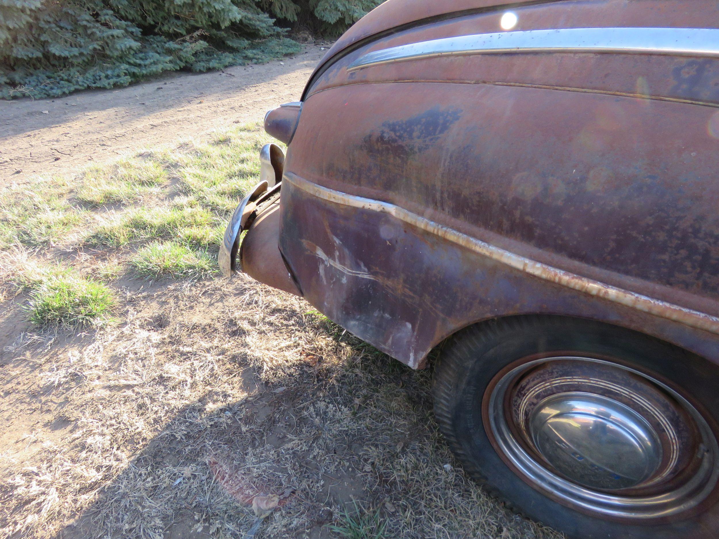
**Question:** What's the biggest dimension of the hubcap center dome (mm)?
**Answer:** Approximately 195 millimeters.

